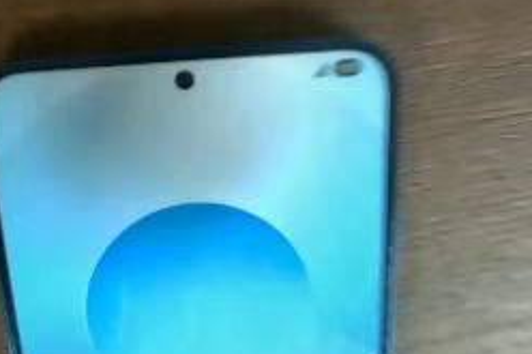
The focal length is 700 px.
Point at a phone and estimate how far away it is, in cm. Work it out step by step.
Pixel: (183, 168)
Edge pixels: (7, 325), (389, 325)
Size in the image = 389 − 7 = 382 px
True size ≈ 7.4 cm
Depth = focal length × true size ÷ size in the image = 700 × 7.4 ÷ 382 = 13.6 cm
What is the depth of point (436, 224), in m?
0.141
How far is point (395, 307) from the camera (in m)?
0.147
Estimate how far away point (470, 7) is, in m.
0.128
